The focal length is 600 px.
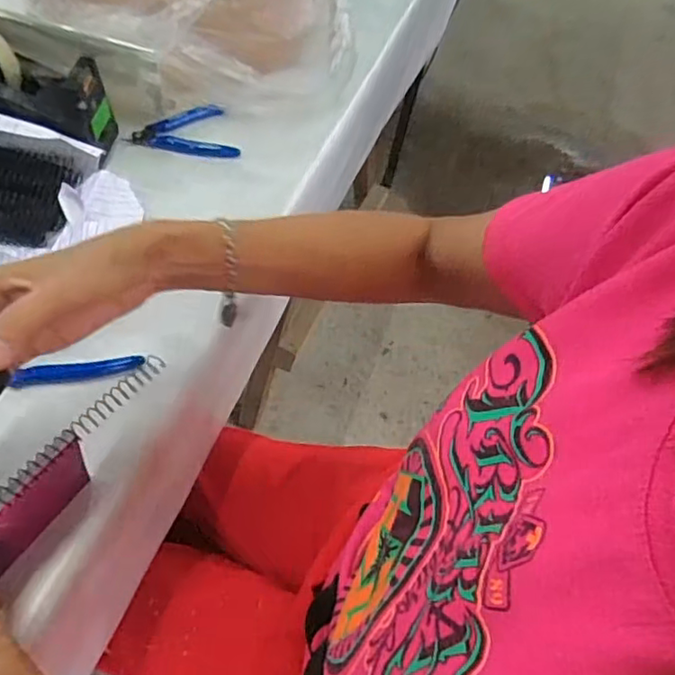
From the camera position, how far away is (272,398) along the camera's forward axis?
4.351ft

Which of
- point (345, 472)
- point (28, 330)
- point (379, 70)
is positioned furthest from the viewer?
point (379, 70)

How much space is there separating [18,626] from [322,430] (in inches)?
37.86

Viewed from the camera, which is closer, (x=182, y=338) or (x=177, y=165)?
(x=182, y=338)

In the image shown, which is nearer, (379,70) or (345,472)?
(345,472)

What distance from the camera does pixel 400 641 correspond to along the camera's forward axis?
0.919 feet

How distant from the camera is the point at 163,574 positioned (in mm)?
592

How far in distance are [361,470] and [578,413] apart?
0.383m

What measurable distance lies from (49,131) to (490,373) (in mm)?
460

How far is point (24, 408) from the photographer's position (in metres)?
0.443

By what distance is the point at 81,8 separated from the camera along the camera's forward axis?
1.843 ft

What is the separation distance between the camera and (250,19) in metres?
0.579

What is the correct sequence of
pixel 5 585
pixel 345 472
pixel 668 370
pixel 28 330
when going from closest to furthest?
pixel 668 370
pixel 28 330
pixel 5 585
pixel 345 472

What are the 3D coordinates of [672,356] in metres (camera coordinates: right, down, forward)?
(0.127, 0.007, 0.228)

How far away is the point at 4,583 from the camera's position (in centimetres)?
38.1

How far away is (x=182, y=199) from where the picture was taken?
0.611 meters

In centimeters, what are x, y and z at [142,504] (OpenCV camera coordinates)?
(-15.9, 13.6, 48.9)

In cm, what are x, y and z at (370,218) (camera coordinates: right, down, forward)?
(2.4, -8.7, 43.8)

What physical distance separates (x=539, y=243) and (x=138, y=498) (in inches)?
14.09

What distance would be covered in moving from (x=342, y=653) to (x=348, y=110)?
0.591 meters

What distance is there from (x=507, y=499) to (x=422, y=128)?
1735 mm

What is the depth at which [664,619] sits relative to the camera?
0.601ft

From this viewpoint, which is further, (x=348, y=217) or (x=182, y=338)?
(x=182, y=338)
